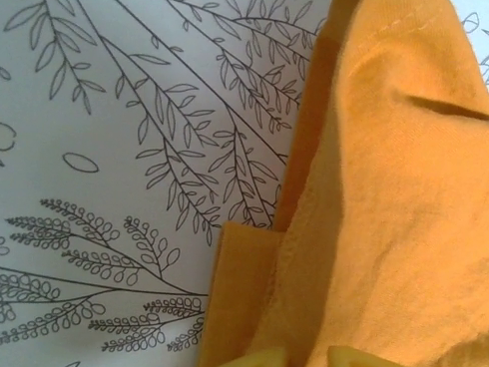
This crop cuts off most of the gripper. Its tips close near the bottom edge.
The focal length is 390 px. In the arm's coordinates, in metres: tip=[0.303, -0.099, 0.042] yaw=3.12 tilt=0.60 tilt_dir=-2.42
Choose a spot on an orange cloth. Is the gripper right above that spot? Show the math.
Orange cloth: at (442, 242)
Going straight down, the gripper lands at: (280, 340)
Error right in the picture ≈ 0.060 m
Error up in the picture ≈ 0.024 m
Picture right, in the arm's axes = (cos(yaw), sin(yaw)) = (cos(3.12), sin(3.12)) = (-1.000, 0.022)
Picture up, in the arm's axes = (-sin(yaw), cos(yaw)) = (-0.022, -1.000)
Move = error right × picture right + error up × picture up = 0.060 × (-1.000, 0.022) + 0.024 × (-0.022, -1.000) = (-0.061, -0.023) m
Target = tip + move = (0.303, -0.099) + (-0.061, -0.023) = (0.242, -0.122) m
Distance to move = √((-0.061)² + (-0.023)²) = 0.065 m
Lined up (within 0.02 m)? 0.065 ≥ 0.02, so no
